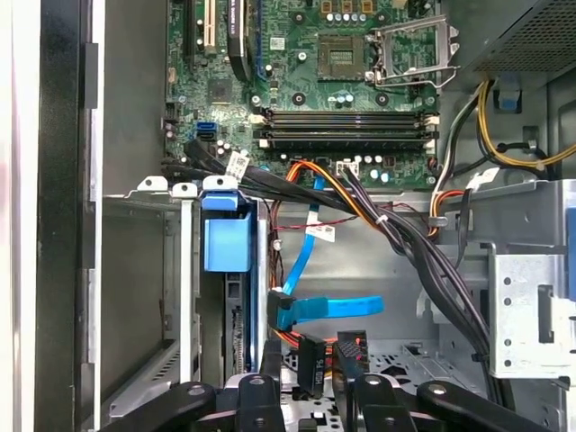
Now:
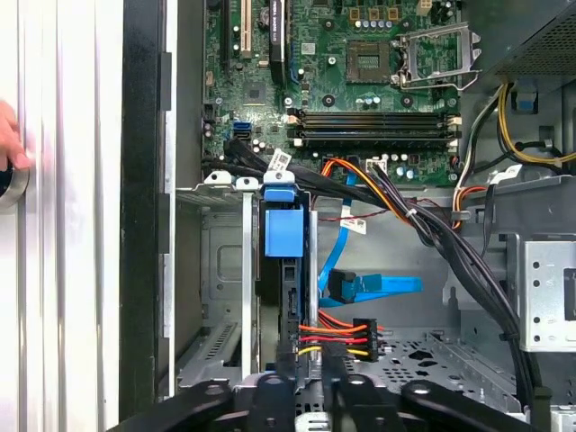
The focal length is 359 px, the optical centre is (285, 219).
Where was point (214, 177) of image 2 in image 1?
[149, 183]
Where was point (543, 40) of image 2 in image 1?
[521, 32]
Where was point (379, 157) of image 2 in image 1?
[351, 159]
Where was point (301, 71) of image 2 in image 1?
[268, 67]
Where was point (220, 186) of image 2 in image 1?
[161, 193]
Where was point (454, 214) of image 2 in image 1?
[431, 220]
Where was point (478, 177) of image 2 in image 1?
[459, 180]
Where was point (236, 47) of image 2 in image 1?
[199, 41]
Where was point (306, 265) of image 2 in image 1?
[253, 279]
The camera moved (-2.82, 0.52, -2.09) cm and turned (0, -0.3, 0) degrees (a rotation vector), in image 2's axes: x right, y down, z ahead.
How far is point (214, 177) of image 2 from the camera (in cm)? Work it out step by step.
Same point in image 1: (149, 183)
Lens distortion: small
Corrected for the turn = (149, 183) rotated by (0, 0.3, 0) degrees = (151, 183)
Disparity in x = 151 - 214 = -63 px
Pixels from centre = 151 - 285 = -134 px
Depth = (focal length · move right - pixels from centre · move ahead) / disparity = (359 · (-2.82) - (-134) · (-2.09)) / (-63) = (-1012.38 - 280.06) / (-63) = -1292.44 / (-63) = 20.5 cm
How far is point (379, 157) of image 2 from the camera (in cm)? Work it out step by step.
Same point in image 1: (351, 159)
Lens distortion: small
Corrected for the turn = (351, 159) rotated by (0, 0.3, 0) degrees = (353, 159)
Disparity in x = 353 - 379 = -26 px
Pixels from centre = 353 - 285 = 68 px
Depth = (focal length · move right - pixels from centre · move ahead) / disparity = (359 · (-2.82) - 68 · (-2.09)) / (-26) = (-1012.38 - (-142.12)) / (-26) = -870.26 / (-26) = 33.5 cm
